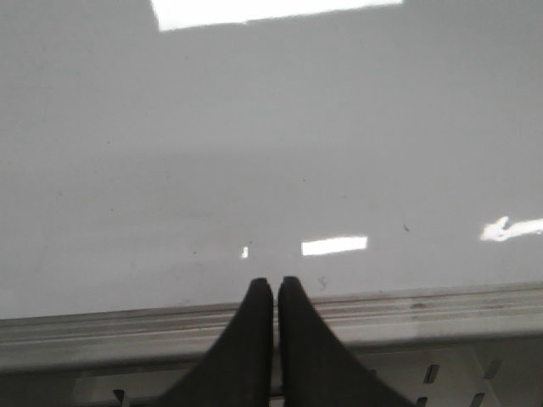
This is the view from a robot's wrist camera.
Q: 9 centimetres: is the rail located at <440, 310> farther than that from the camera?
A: Yes
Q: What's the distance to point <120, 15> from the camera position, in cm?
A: 17.3 centimetres
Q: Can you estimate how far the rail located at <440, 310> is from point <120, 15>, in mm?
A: 177 millimetres
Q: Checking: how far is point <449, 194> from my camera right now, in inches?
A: 6.7 inches
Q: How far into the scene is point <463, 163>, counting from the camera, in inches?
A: 6.7 inches
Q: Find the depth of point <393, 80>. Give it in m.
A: 0.173 metres
